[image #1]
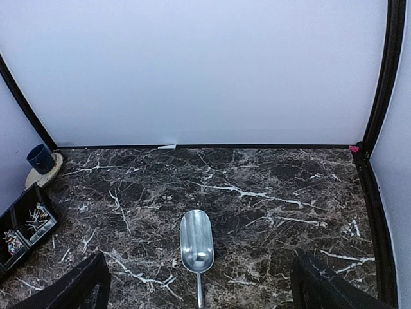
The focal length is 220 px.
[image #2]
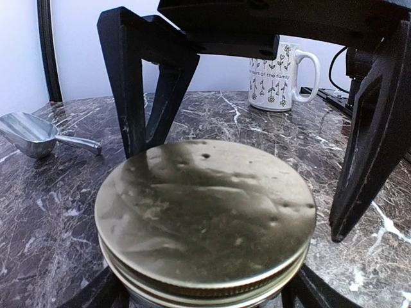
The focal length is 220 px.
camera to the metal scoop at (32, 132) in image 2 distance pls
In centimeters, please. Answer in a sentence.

In camera coordinates, the metal scoop at (32, 132) in image 2 has a depth of 23.7 centimeters.

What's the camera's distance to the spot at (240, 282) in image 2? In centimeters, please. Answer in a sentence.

The spot at (240, 282) in image 2 has a depth from the camera of 4.6 centimeters.

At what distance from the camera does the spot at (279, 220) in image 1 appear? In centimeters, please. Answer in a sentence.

The camera's distance to the spot at (279, 220) in image 1 comes out to 40.7 centimeters.

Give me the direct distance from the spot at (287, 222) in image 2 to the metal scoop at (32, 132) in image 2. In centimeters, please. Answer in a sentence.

Taking depth into account, the spot at (287, 222) in image 2 and the metal scoop at (32, 132) in image 2 are 31.2 centimeters apart.

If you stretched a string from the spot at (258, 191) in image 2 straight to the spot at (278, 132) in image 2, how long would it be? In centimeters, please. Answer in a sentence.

Taking depth into account, the spot at (258, 191) in image 2 and the spot at (278, 132) in image 2 are 23.3 centimeters apart.

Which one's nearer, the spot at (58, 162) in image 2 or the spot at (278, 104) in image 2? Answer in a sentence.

Checking the spot at (58, 162) in image 2 against the spot at (278, 104) in image 2, the one with less depth is the spot at (58, 162) in image 2.

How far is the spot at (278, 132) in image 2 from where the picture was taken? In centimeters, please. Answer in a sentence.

In camera coordinates, the spot at (278, 132) in image 2 has a depth of 28.8 centimeters.

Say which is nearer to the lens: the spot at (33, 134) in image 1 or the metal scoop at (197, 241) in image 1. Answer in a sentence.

Depth-wise, of the spot at (33, 134) in image 1 and the metal scoop at (197, 241) in image 1, the nearer is the metal scoop at (197, 241) in image 1.

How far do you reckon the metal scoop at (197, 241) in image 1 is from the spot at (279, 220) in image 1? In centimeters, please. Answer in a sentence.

The real-world distance between the metal scoop at (197, 241) in image 1 and the spot at (279, 220) in image 1 is approximately 17.0 centimeters.

